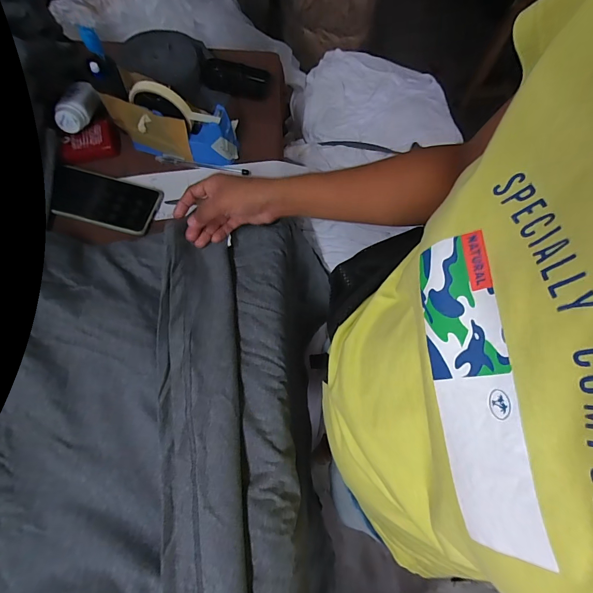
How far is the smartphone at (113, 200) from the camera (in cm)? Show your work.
Edge pixels: (53, 184), (158, 211)
Physical span across the line of sight ≈ 15.9 cm
Apparent span = √((158 − 53)² + (211 − 184)²) = 108 px
Focal length ≈ 340 px
Distance from the camera = focal length × physical span / apparent span = 340 × 15.9 / 108 = 50.1 cm
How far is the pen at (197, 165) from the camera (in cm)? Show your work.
Edge pixels: (156, 158), (250, 172)
Physical span across the line of sight ≈ 14.8 cm
Apparent span = √((250 − 156)² + (172 − 158)²) = 95 px
Distance from the camera = focal length × physical span / apparent span = 340 × 14.8 / 95 = 53.0 cm
